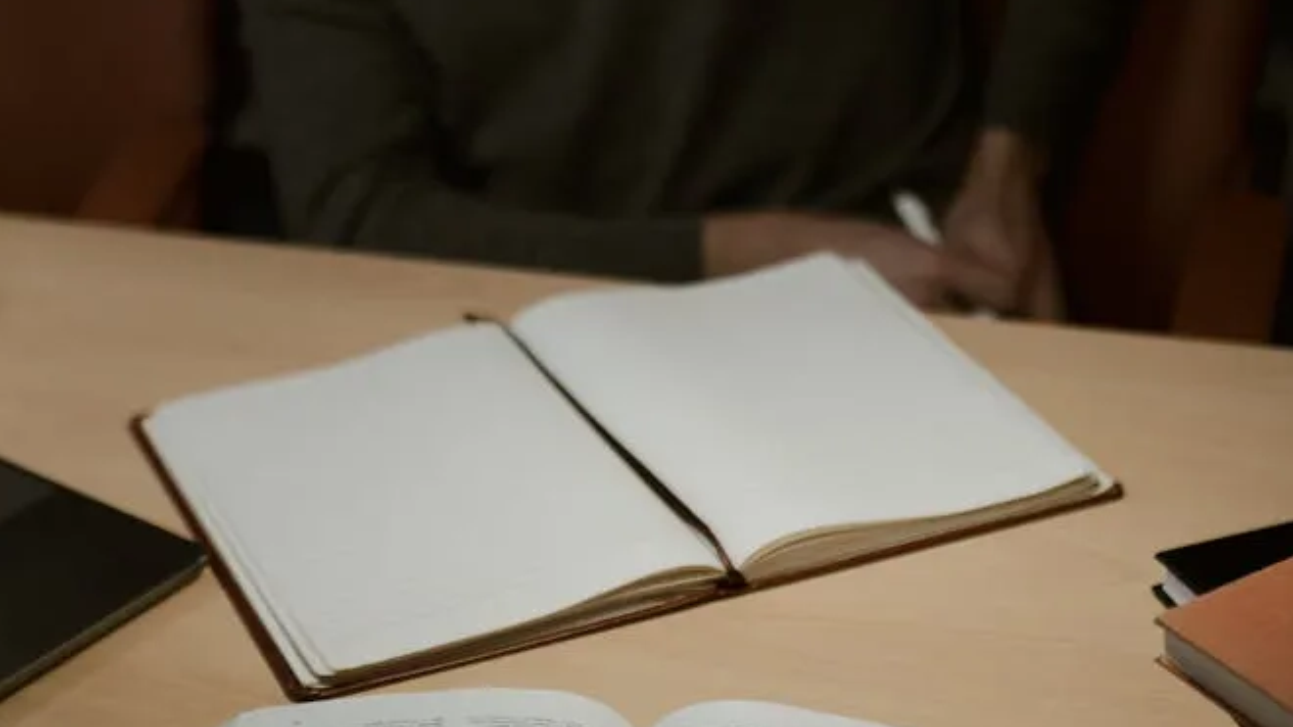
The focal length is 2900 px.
Estimate the actual length of the white paper at (798, 402). (in m) No need to be exact. -> Roughly 0.25 metres
how big is the open book at (598, 467) lengthwise
(in m) No need to be exact. -> Roughly 0.33 metres
How far is the white paper at (798, 402) away from the open book at (598, 467)? (in m) No need to be exact. -> Roughly 0.10 metres
Say which is more distant from the camera: the black notebook on desk at (1248, 551) or the white paper at (798, 402). -> The white paper
How far into the scene is the open book at (598, 467), counting from the camera? (in m) No need to be exact. -> Roughly 1.16 metres
